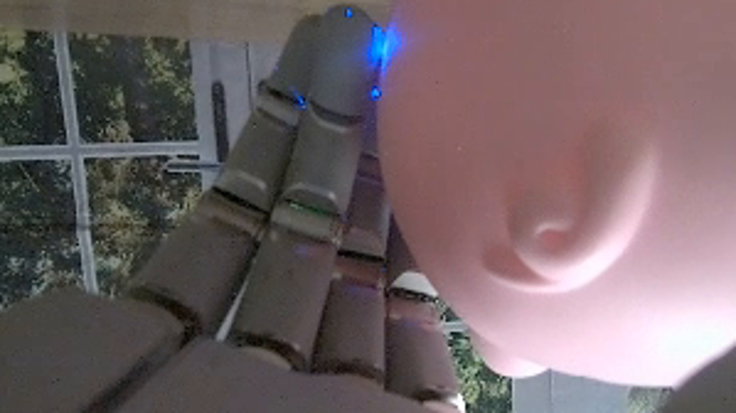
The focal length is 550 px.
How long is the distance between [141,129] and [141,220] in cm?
8.3

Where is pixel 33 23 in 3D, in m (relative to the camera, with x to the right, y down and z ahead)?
(-0.284, -0.144, 0.529)

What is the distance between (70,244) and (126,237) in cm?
5.1

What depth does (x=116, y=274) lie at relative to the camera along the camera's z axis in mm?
587

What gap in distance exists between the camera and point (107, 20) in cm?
51.0

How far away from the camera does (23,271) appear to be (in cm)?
57.9

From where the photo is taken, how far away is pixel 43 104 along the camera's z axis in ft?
1.868

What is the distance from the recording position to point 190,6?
452mm

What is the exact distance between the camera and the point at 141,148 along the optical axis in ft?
1.903

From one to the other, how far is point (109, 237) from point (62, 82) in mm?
140

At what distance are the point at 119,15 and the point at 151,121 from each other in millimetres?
111

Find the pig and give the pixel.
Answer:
[660, 79]

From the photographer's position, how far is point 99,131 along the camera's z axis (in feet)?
1.888

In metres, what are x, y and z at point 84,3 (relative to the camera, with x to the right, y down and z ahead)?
(-0.209, -0.139, 0.457)

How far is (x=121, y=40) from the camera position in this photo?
571 millimetres
